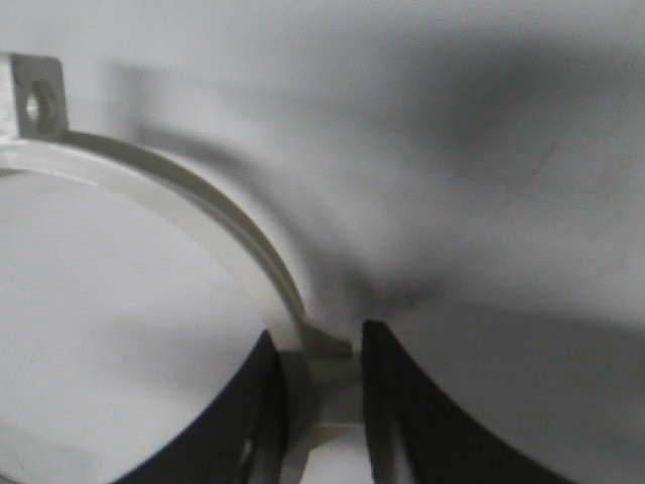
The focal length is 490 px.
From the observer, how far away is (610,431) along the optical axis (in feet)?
0.472

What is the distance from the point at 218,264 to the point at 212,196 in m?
0.043

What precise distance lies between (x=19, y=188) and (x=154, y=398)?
0.237ft

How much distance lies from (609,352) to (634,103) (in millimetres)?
67

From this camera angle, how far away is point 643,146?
4.94 inches

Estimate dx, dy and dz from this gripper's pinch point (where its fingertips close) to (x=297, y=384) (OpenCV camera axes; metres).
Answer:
(-0.007, -0.001, -0.015)

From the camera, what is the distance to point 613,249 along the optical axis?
0.433 ft

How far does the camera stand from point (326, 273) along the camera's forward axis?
13.9 centimetres

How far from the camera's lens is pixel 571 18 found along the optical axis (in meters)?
0.120

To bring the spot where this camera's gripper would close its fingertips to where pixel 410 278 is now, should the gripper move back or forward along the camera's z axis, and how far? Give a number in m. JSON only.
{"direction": "forward", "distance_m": 0.021}

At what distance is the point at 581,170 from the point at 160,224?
0.112m

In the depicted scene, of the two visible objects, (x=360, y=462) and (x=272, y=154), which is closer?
(x=272, y=154)

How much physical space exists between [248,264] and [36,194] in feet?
0.260

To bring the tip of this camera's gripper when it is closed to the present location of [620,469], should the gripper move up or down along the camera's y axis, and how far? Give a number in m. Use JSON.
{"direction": "down", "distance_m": 0.038}

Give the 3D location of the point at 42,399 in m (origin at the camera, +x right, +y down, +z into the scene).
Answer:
(-0.085, 0.052, 0.154)

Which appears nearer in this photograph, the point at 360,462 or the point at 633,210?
the point at 633,210

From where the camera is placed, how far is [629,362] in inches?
5.46

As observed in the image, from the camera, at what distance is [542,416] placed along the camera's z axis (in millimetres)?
144

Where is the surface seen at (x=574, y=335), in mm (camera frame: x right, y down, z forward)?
(70, 29, 138)

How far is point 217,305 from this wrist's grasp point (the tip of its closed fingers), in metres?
0.043

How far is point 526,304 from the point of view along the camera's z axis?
137 mm

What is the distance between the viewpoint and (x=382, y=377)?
0.089m

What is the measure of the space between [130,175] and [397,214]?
2.75 inches

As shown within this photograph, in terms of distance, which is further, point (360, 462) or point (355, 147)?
point (360, 462)

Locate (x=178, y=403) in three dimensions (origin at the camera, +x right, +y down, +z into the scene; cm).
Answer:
(-4.3, 5.3, 15.1)
